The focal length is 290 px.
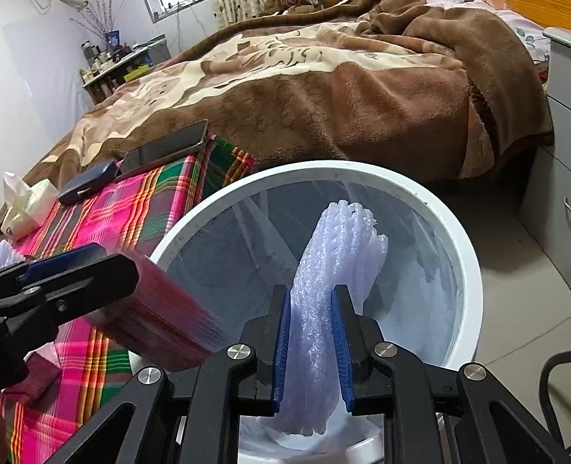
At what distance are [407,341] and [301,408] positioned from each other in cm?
14.9

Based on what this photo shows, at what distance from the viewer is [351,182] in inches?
9.43

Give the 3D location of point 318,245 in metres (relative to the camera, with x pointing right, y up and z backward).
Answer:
(0.016, -0.006, -0.140)

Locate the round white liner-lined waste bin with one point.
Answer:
(466, 269)

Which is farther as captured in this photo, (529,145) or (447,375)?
(529,145)

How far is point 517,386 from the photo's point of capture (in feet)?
1.339

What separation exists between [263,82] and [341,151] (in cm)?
22.8

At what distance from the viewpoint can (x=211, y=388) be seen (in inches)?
2.52

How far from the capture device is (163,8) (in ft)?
6.190

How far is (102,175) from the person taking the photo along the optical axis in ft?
1.232

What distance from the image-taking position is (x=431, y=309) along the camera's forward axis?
18.6cm

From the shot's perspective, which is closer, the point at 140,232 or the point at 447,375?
the point at 447,375

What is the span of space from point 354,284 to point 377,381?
0.202ft

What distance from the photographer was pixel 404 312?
9.08 inches

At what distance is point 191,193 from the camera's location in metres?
0.320

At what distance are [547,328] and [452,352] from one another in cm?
65.3

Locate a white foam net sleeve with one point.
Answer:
(337, 260)

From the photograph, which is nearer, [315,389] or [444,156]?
[315,389]

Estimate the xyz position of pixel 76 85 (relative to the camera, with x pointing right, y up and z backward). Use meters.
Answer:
(-1.768, 1.182, -1.754)
